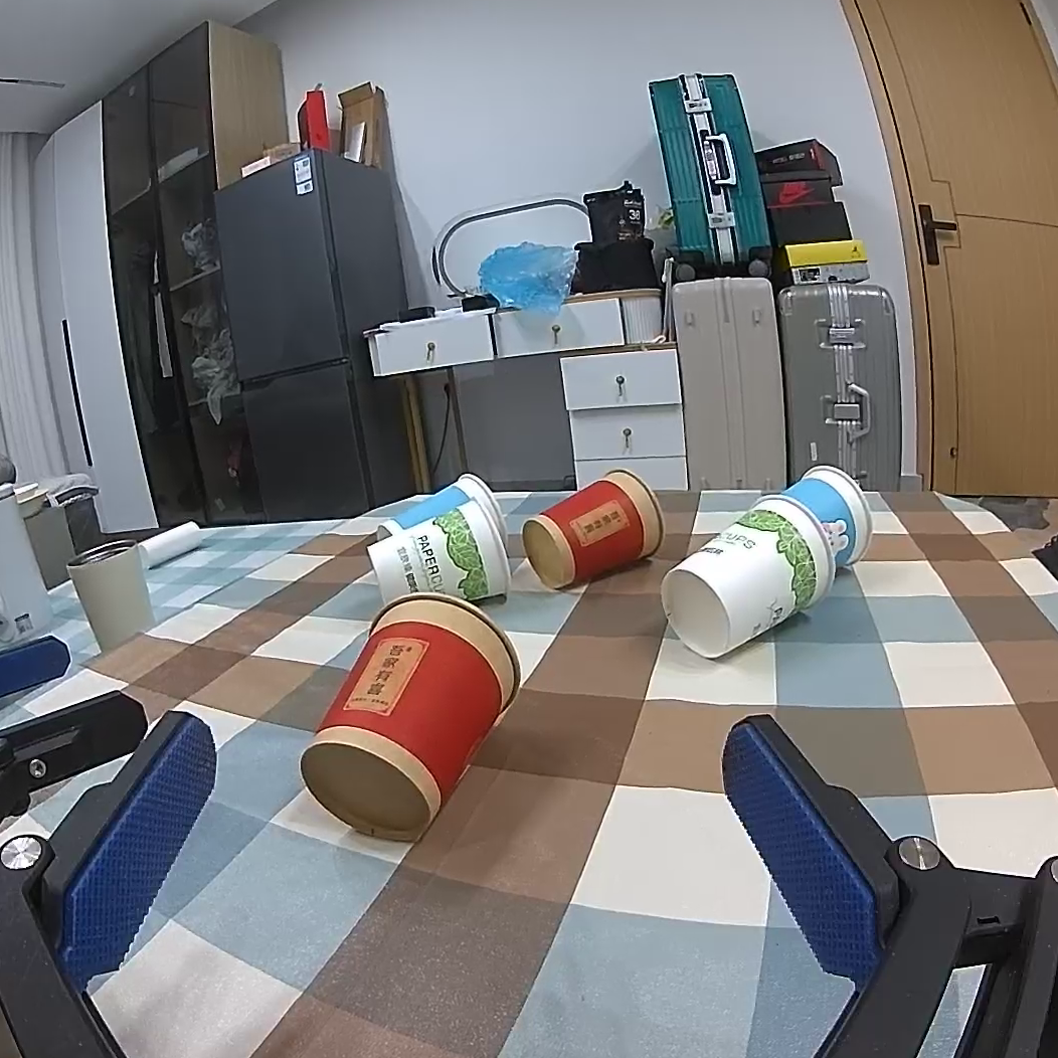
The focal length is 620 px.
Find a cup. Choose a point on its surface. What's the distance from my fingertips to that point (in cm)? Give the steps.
Where the fingertips would meet: pixel (472, 721), depth ≈ 12.9 cm
Cup: pixel (415, 712), depth ≈ 21.5 cm
Forward = object depth - fingertip depth = 21.5 - 12.9 = 8.6 cm
Right of the fingertips ≈ -1.9 cm
Down from the fingertips ≈ 2.1 cm
Distance = √(forward² + right² + down²) = √(8.6² + (-1.9)² + 2.1²) = 9.1 cm
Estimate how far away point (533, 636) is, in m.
0.370
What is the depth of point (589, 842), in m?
0.202
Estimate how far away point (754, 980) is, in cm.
13.0
